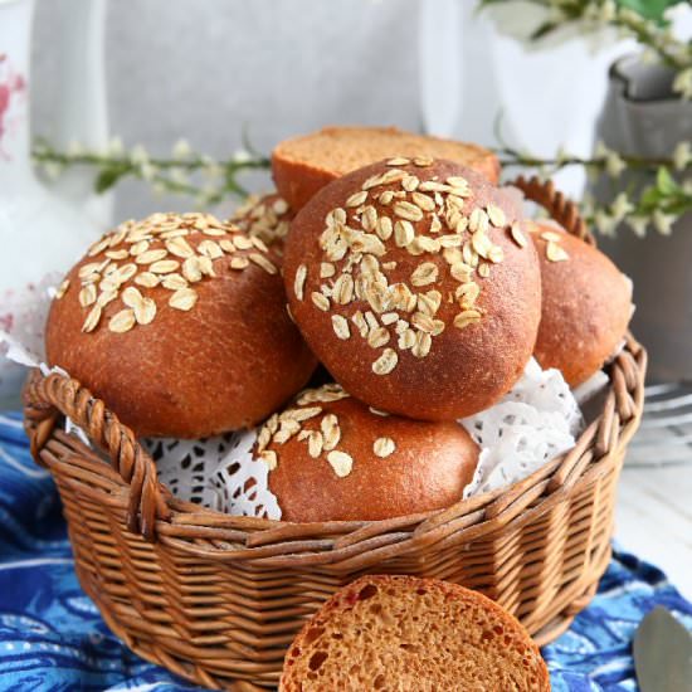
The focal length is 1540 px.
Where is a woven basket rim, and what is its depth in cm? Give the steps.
Pixel: (317, 535)
Endpoints: (35, 454), (634, 424)
Size in the image = √((634 − 35)² + (454 − 424)²) = 600 px
Physical size ≈ 21.3 cm
Depth = focal length × physical size ÷ size in the image = 1540 × 21.3 ÷ 600 = 54.7 cm
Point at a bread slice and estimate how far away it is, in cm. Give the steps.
Pixel: (360, 152)
Endpoints: (272, 165), (491, 152)
Size in the image = √((491 − 272)² + (165 − 152)²) = 219 px
Physical size ≈ 9.7 cm
Depth = focal length × physical size ÷ size in the image = 1540 × 9.7 ÷ 219 = 68.2 cm
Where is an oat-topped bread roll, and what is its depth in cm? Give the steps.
Pixel: (179, 327)
Endpoints: (61, 287), (312, 370)
Size in the image = √((312 − 61)² + (370 − 287)²) = 264 px
Physical size ≈ 10.2 cm
Depth = focal length × physical size ÷ size in the image = 1540 × 10.2 ÷ 264 = 59.5 cm
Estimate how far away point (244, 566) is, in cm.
54.9
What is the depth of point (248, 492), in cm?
57.7
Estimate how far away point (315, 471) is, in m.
0.566
